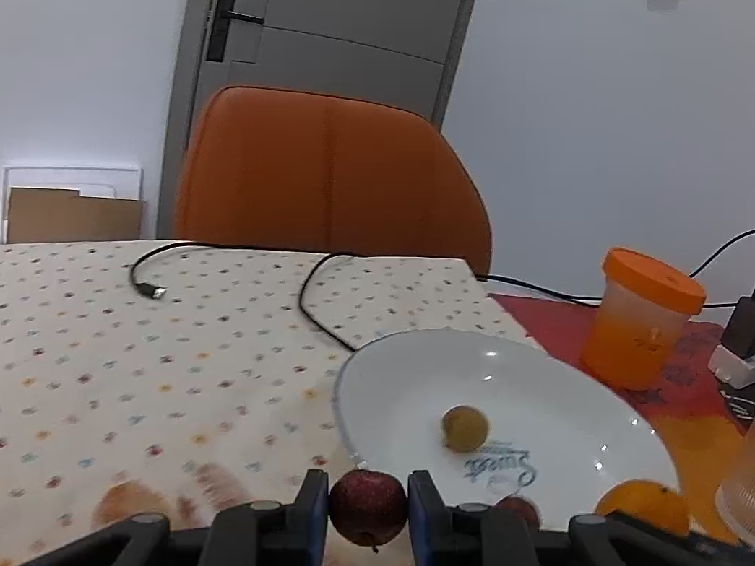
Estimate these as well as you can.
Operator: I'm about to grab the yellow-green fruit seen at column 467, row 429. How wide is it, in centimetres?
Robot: I'd estimate 2.7 centimetres.
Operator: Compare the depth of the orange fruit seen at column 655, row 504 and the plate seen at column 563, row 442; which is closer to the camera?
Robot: The orange fruit, by the look of it.
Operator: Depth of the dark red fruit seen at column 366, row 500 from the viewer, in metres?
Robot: Depth: 0.132 metres.
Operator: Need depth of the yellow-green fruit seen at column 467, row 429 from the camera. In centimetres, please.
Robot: 30.8 centimetres.
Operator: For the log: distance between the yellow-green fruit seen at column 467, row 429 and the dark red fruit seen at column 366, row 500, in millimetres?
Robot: My estimate is 184 millimetres.
